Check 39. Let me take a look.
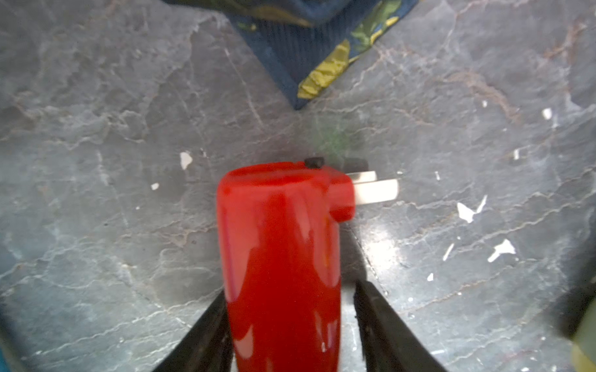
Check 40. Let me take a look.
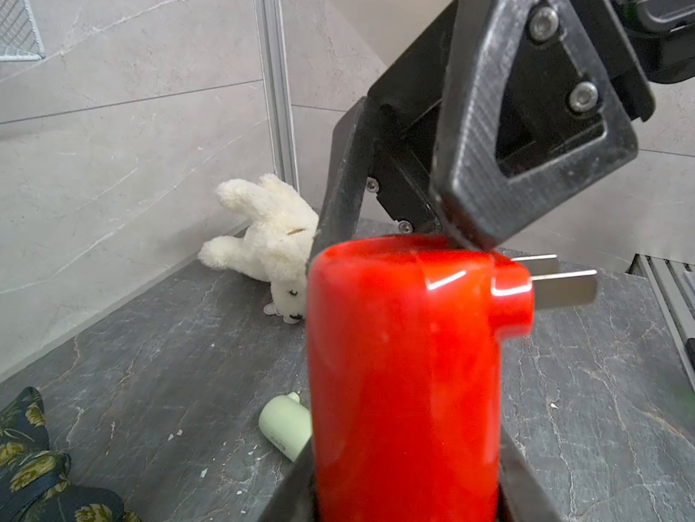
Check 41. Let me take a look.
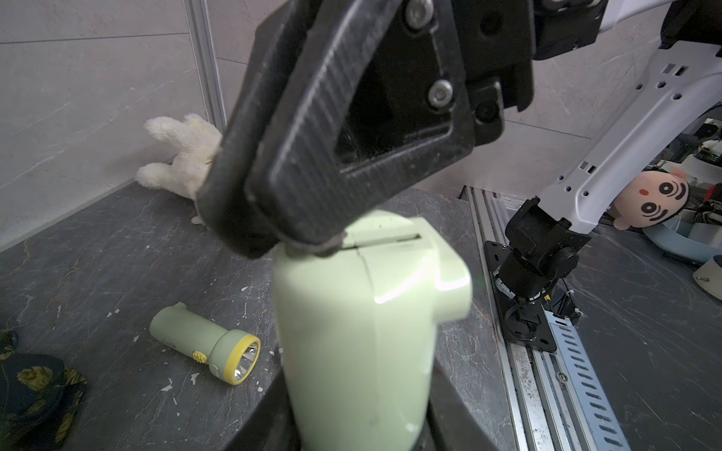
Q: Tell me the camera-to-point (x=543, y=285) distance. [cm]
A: The depth is 38.4 cm.
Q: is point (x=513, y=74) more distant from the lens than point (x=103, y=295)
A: Nope
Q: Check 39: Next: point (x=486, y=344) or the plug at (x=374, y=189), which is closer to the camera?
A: The plug at (x=374, y=189), it seems.
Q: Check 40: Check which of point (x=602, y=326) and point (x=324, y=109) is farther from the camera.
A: Point (x=324, y=109), I'd say.
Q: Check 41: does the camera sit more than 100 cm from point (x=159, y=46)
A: Nope
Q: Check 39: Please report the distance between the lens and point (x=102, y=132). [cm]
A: It's 7.4 cm away.
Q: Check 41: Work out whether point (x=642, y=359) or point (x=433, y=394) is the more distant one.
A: Point (x=642, y=359) sits farther back.
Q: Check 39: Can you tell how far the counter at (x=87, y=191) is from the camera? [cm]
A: The counter at (x=87, y=191) sits about 8.0 cm away.
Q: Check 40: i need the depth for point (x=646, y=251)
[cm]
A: About 58.7 cm.
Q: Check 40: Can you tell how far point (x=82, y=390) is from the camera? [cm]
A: Maybe 43.6 cm.
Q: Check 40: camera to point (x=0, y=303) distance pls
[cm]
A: Close to 46.7 cm.
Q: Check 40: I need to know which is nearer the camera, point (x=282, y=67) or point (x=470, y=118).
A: Point (x=470, y=118) sits closer.
